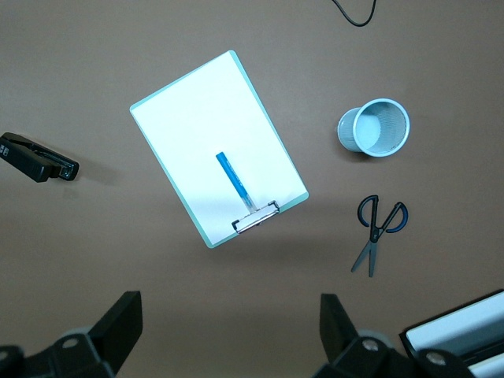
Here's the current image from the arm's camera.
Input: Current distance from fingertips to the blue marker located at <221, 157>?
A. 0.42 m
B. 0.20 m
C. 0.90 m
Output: A
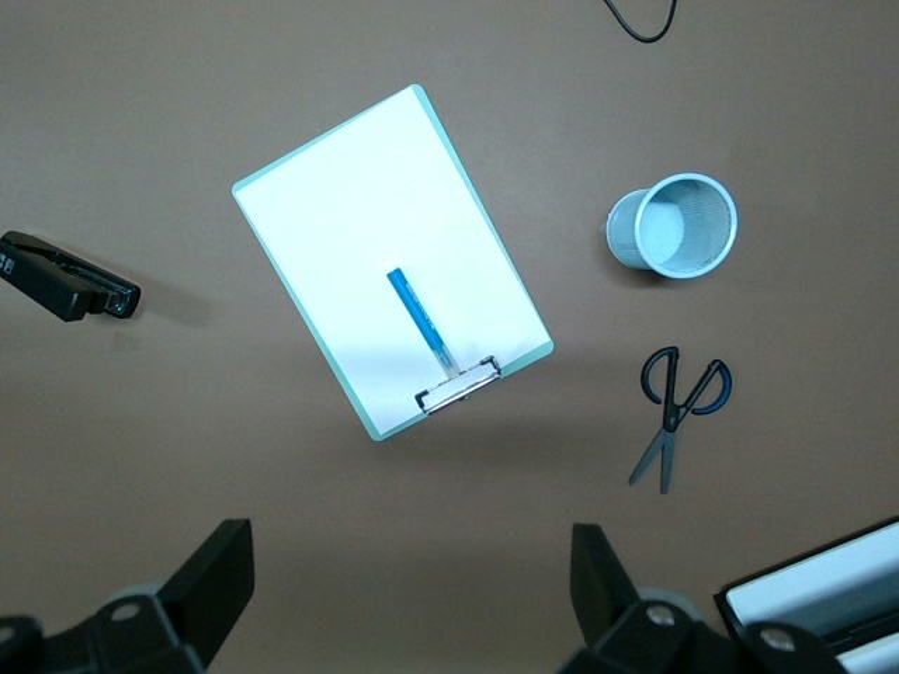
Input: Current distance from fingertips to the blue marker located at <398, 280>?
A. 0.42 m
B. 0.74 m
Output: A
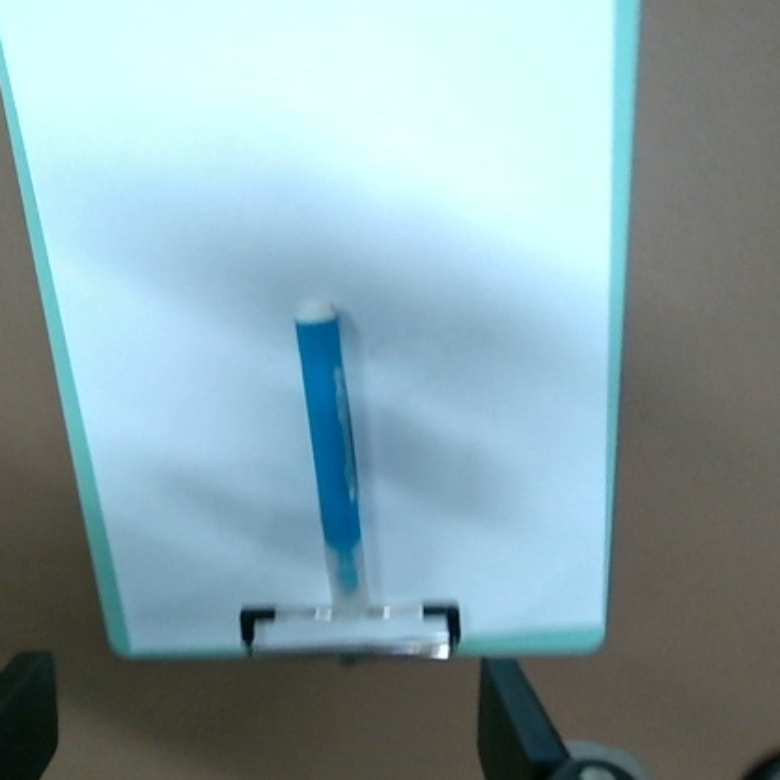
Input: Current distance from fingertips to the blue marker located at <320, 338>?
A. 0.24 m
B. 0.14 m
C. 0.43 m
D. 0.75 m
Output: B
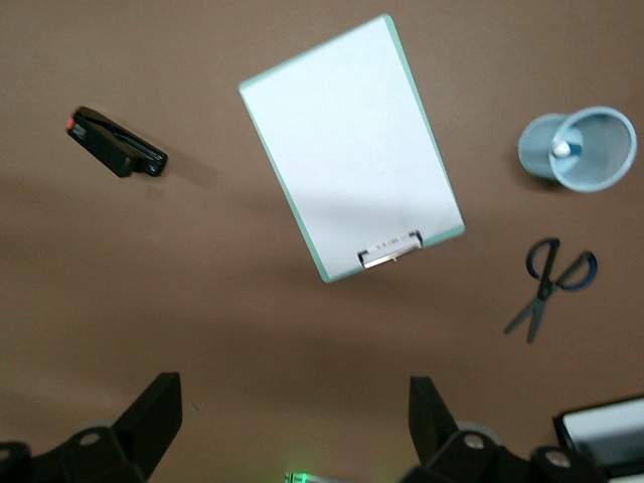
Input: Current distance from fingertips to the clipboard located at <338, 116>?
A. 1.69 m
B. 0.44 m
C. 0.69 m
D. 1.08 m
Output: B
